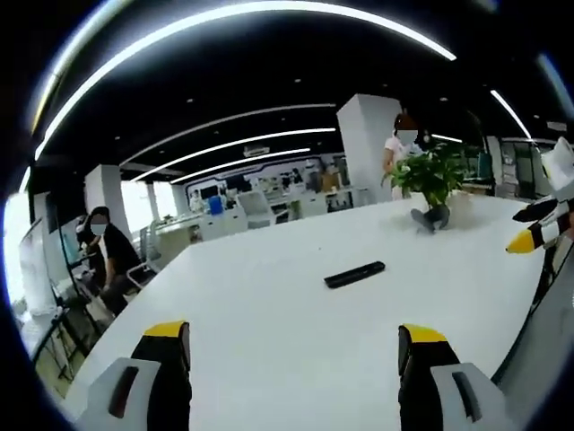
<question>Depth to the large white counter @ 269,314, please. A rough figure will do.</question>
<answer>34 cm</answer>
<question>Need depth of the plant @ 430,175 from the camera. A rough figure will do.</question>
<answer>57 cm</answer>
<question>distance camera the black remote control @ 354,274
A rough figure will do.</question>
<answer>41 cm</answer>
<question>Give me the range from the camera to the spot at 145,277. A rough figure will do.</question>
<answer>135 cm</answer>
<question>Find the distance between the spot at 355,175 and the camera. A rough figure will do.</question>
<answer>331 cm</answer>
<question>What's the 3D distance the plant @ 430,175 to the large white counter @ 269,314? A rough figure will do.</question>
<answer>72 cm</answer>
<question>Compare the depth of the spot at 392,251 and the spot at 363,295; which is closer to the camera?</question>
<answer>the spot at 363,295</answer>
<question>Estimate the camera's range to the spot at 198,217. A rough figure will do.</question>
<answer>270 cm</answer>
